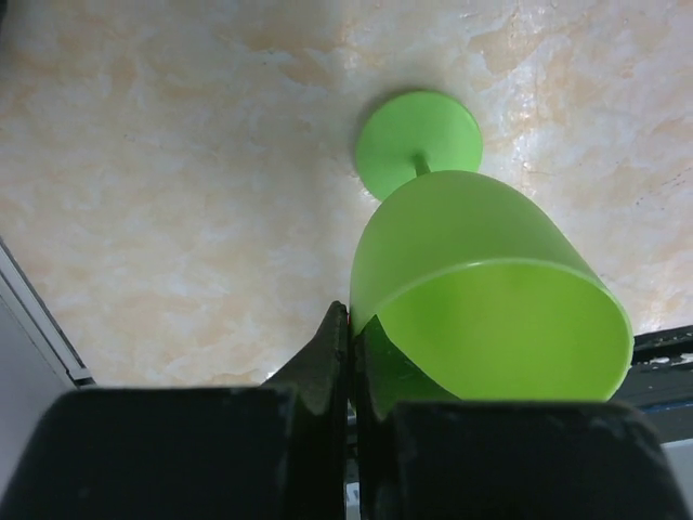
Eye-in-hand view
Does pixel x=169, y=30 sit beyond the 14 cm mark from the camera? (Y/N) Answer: Y
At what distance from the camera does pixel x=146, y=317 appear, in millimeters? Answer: 305 mm or so.
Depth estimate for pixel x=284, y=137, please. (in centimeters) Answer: Pixel x=284, y=137 sits about 25.0 cm away.
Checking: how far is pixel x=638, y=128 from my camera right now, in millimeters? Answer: About 266 mm.
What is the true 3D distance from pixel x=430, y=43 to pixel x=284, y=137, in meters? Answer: Close to 0.097 m.
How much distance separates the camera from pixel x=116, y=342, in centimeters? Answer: I'd estimate 31.4 cm.
